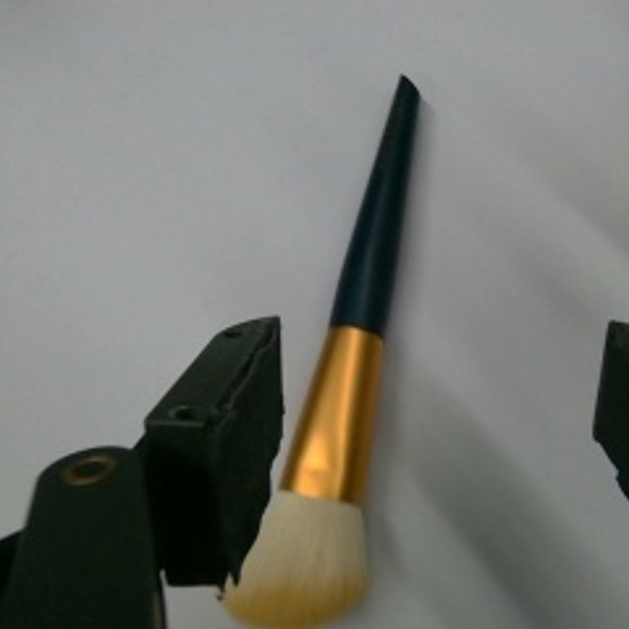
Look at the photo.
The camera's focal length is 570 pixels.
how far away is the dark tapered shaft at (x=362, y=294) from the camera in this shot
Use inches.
around 6.5in
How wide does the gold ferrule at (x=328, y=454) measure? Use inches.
around 0.7in
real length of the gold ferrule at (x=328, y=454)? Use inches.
around 1.8in
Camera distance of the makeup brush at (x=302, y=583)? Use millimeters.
around 134mm
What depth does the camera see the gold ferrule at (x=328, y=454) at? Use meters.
around 0.148m
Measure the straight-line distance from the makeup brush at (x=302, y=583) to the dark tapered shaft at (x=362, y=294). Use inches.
around 3.0in
